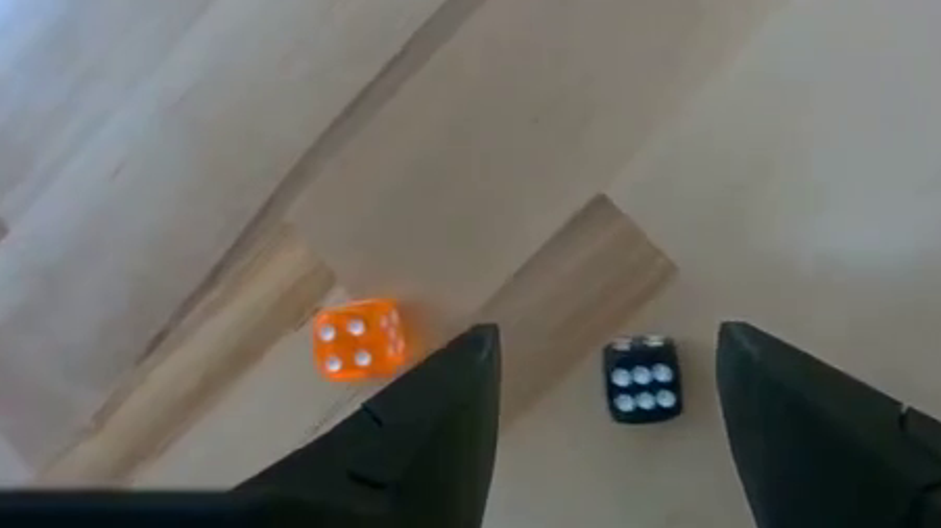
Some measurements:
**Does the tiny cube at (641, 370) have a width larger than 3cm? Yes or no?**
no

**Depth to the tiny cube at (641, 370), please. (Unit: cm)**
It's about 12.1cm away.

